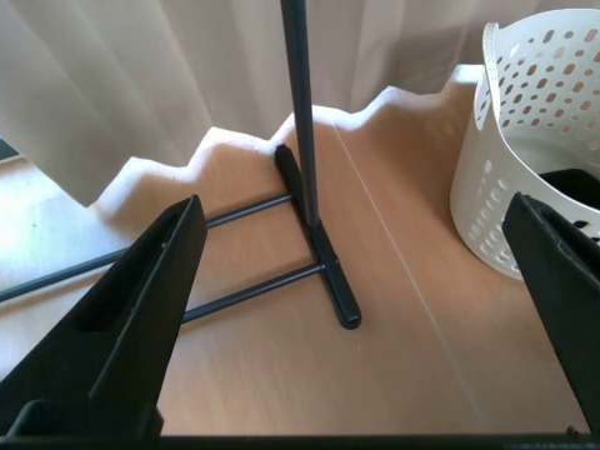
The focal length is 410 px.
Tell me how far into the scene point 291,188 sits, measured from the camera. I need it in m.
Looks like 0.827 m.

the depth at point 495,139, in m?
0.487 m, roughly.

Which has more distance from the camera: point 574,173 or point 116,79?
Point 574,173, it's more distant.

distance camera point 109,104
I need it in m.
The depth is 0.690 m.

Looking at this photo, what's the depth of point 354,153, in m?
Depth: 0.886 m.

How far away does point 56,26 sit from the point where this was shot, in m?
The camera is 0.555 m from point 56,26.

